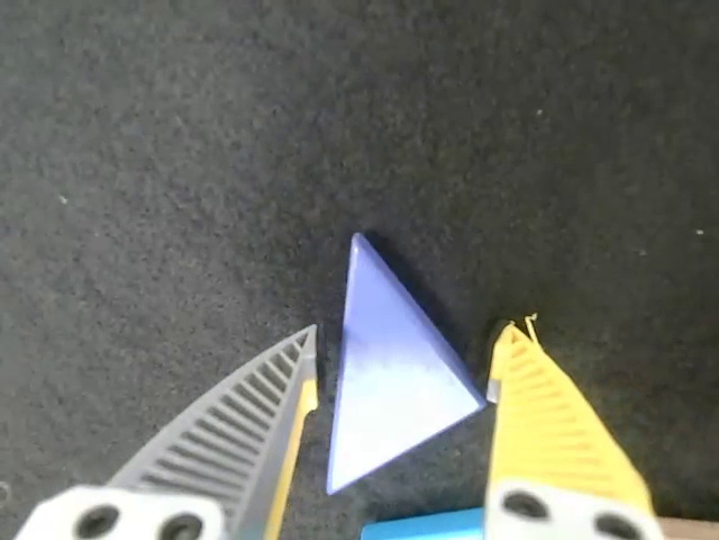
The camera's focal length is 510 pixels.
[INFO] viewer distance to point (660, 242): 4 inches.
[INFO] point (474, 151) distance from the violet-blue triangle near (388, 377): 2 inches.
[INFO] camera depth of point (573, 145): 4 inches.
[INFO] d(point (573, 145), point (98, 524)): 4 inches.
[INFO] point (460, 354) z-depth: 4 inches.
[INFO] point (98, 524)/point (453, 96) closer to camera: Point (98, 524).
[INFO] viewer distance to the violet-blue triangle near (388, 377): 4 inches.
